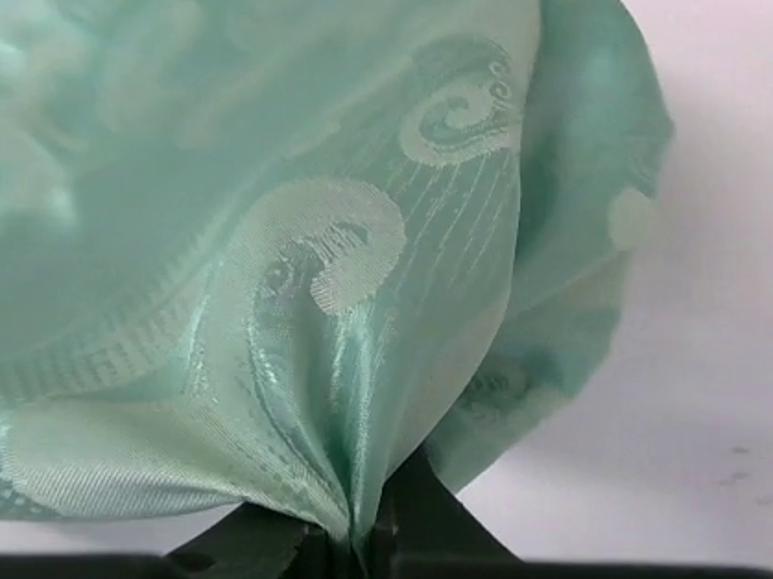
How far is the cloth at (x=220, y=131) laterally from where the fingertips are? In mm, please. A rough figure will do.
Left 69 mm.
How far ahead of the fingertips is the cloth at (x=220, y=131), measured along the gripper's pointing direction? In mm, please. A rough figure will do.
176 mm.
